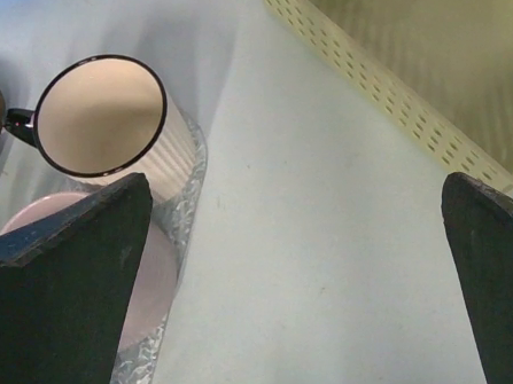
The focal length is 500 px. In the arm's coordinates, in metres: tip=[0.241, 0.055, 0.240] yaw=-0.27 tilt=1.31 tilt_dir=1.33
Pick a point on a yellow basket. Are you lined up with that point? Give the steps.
Yellow basket: pixel (499, 30)
Where the gripper would land if it went straight down: (325, 278)
Gap right in the image ≈ 0.161 m
Gap up in the image ≈ 0.215 m
Image right, in the arm's axes = (cos(yaw), sin(yaw)) = (cos(-0.27), sin(-0.27)) = (0.964, -0.267)
Image up, in the arm's axes = (-sin(yaw), cos(yaw)) = (0.267, 0.964)
Move = gap right × image right + gap up × image up = 0.161 × (0.964, -0.267) + 0.215 × (0.267, 0.964) = (0.213, 0.164) m
New position = tip + move = (0.241, 0.055) + (0.213, 0.164) = (0.454, 0.219) m
Distance to move = √(0.213² + 0.164²) = 0.269 m
Lined up (within 0.02 m)? 0.269 ≥ 0.02, so no
